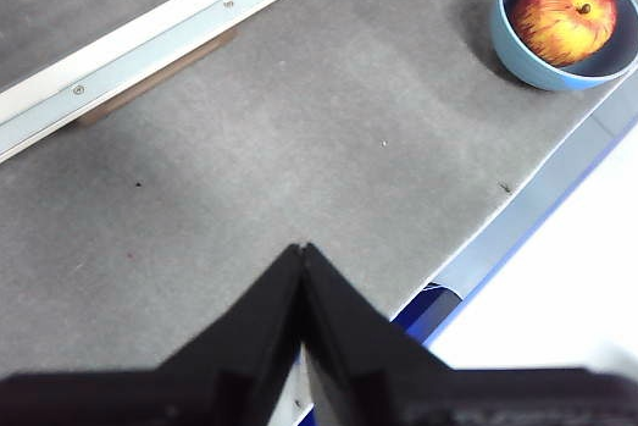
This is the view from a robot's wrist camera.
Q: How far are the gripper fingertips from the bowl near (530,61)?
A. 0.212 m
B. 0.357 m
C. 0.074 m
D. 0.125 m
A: B
